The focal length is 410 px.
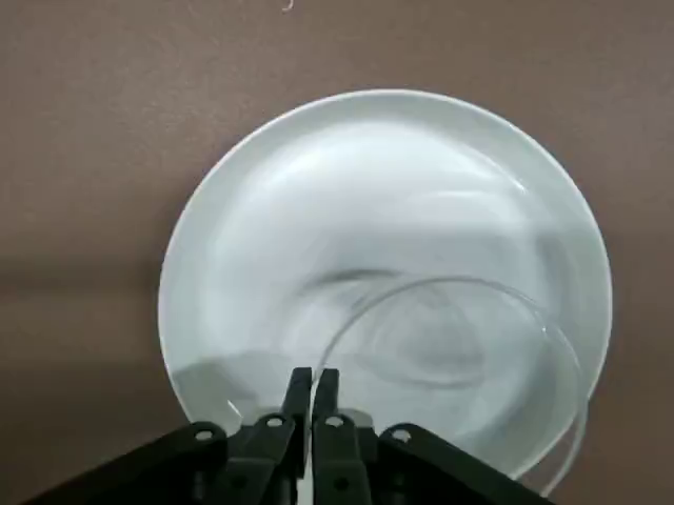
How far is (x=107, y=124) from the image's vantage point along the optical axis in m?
0.17

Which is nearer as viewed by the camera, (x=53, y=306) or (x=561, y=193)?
(x=561, y=193)

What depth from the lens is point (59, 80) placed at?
16.8cm

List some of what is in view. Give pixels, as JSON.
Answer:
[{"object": "clear petri dish", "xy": [459, 352]}]

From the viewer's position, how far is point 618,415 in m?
0.20

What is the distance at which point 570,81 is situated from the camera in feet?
0.55

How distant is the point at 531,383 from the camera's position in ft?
0.62

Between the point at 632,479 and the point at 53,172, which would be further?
the point at 632,479

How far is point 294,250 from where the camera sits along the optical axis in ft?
0.58

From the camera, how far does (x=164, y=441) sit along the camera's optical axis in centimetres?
10.1

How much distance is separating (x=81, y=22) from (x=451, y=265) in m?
0.18

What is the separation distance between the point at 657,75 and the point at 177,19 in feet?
0.65

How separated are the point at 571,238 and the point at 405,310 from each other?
0.245 ft

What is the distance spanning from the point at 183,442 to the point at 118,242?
112 mm

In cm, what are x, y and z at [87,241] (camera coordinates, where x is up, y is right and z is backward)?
(0.7, -11.1, -17.9)

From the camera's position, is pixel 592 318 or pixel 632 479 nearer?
pixel 592 318

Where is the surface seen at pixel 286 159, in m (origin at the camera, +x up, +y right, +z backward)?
(0.040, -0.021, -0.167)

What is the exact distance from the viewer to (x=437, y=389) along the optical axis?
191mm
